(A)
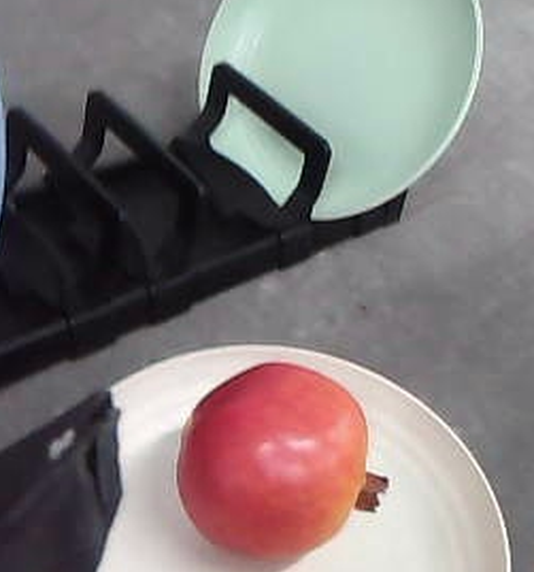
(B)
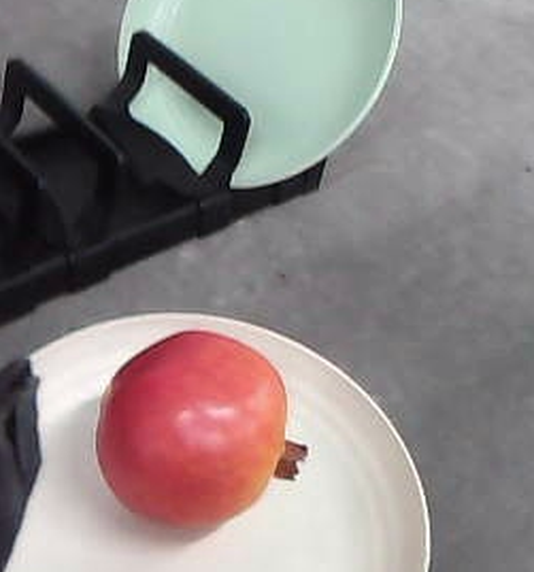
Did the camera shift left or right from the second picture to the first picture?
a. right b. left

b

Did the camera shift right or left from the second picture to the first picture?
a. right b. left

b

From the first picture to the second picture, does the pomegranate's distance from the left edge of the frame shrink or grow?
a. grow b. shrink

b

